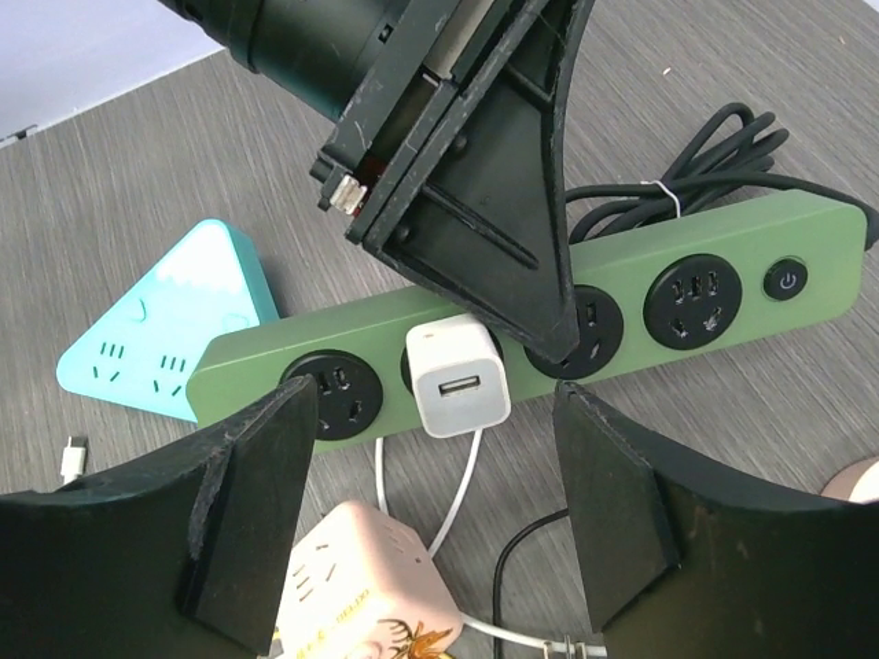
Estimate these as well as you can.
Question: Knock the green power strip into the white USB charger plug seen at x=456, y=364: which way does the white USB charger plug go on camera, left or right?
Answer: Left.

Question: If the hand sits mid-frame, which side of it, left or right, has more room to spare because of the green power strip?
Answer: Left.

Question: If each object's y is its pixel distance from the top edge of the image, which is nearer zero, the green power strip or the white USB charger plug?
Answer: The green power strip.

